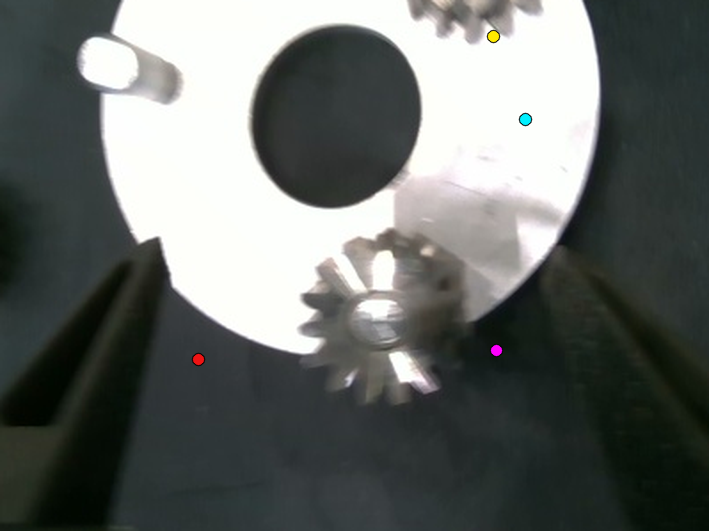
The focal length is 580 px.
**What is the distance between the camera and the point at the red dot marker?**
Around 7.2in.

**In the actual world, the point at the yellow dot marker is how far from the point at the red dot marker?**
~5.0in

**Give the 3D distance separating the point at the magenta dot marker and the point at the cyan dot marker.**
My estimate is 2.5in.

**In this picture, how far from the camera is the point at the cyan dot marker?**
I'd estimate 6.0in.

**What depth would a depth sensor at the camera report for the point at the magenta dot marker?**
It's about 6.7in away.

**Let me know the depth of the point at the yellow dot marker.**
6.0in.

